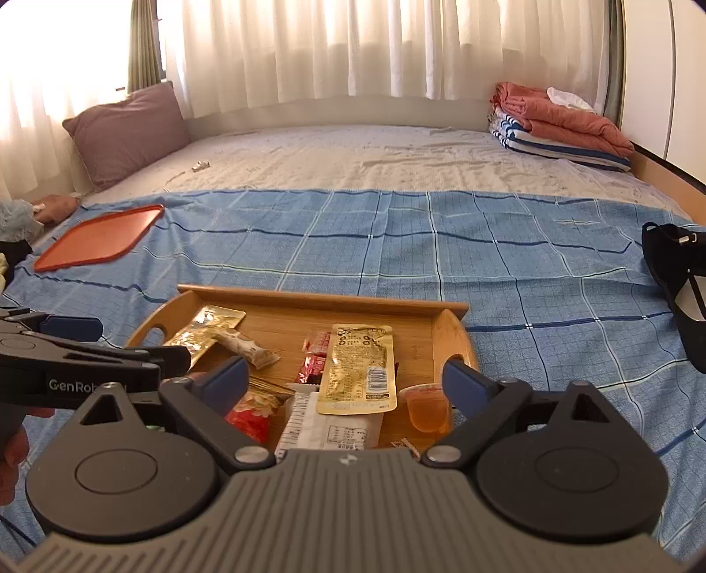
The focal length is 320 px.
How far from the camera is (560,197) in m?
0.64

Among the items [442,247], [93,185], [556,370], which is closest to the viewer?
[556,370]

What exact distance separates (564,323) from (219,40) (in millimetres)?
1738

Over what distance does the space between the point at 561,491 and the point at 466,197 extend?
2.243 feet

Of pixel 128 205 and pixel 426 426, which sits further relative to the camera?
pixel 128 205

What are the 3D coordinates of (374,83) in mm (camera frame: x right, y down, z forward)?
(111, -867, 1264)

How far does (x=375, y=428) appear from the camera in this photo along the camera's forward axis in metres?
0.24

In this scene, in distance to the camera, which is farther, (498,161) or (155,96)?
(155,96)

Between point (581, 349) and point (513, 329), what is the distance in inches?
3.57

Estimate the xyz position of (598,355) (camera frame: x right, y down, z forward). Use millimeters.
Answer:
(292, 88, 299)

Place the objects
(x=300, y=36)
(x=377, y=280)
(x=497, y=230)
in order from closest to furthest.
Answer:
1. (x=377, y=280)
2. (x=497, y=230)
3. (x=300, y=36)

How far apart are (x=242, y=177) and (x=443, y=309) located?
0.73m

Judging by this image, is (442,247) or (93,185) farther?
(93,185)

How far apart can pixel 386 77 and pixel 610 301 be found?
1287 mm

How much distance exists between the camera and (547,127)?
90.4 cm

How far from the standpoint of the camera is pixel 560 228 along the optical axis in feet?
1.77

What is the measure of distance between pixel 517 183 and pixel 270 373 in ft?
2.51

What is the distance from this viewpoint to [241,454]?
0.182ft

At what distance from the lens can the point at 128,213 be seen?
2.359ft

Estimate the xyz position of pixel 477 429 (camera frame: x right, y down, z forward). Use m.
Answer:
(0.028, 0.033, 0.064)

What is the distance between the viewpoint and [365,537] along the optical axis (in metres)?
0.04

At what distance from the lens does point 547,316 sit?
361mm

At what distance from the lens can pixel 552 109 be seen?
882mm
